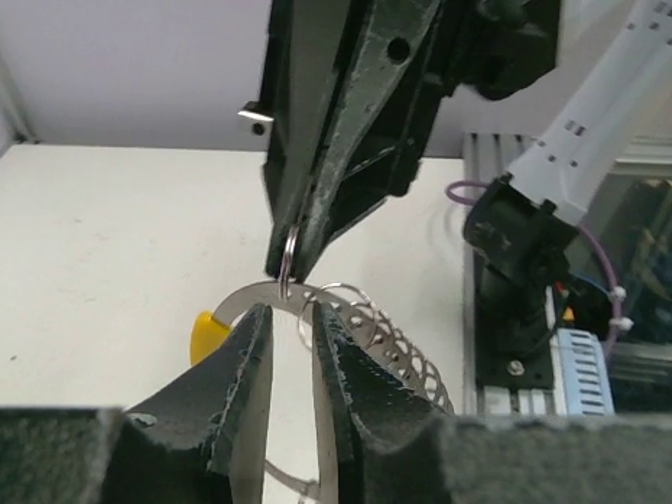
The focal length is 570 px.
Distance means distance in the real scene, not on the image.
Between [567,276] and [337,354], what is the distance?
0.466 metres

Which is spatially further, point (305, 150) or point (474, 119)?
point (474, 119)

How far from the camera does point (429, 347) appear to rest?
1.857ft

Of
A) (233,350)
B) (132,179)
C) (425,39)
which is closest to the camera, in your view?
(233,350)

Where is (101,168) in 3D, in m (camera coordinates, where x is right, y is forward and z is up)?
(-0.345, 0.808, 0.123)

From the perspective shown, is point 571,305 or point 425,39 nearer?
point 425,39

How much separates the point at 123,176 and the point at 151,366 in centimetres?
33.8

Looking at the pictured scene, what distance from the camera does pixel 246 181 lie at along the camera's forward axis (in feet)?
2.522

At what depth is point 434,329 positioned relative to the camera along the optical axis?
581 mm

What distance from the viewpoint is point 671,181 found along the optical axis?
72.5cm

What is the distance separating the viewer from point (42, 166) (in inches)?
32.33

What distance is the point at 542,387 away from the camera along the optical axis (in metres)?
0.529

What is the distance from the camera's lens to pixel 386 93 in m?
0.184

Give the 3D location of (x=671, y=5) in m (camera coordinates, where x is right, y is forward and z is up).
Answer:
(0.242, 0.423, 0.179)

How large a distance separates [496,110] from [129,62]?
527 mm

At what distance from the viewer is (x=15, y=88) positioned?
86.6cm

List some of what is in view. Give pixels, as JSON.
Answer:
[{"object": "yellow tag", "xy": [207, 331]}]

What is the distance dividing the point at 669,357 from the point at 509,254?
20.0 centimetres
